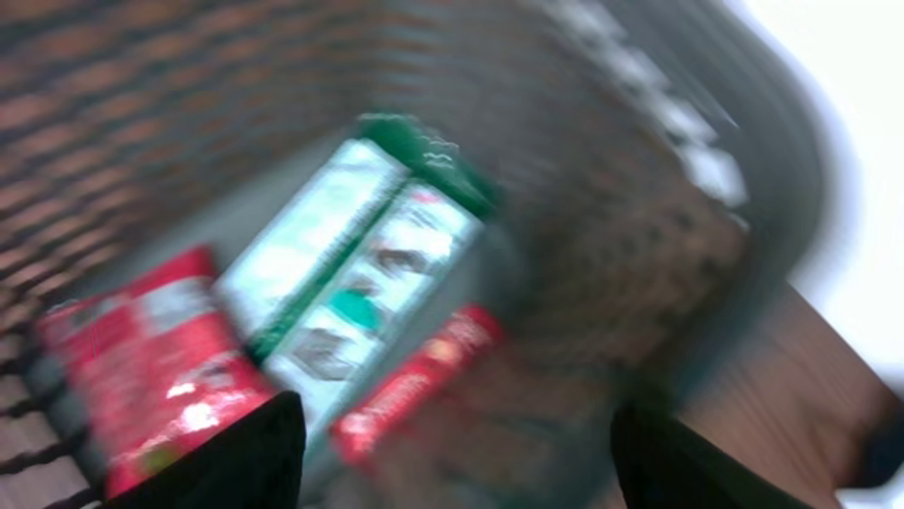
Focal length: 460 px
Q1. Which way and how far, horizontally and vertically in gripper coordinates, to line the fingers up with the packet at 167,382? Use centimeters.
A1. left by 19, down by 14

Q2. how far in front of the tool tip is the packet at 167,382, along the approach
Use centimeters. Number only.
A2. 16

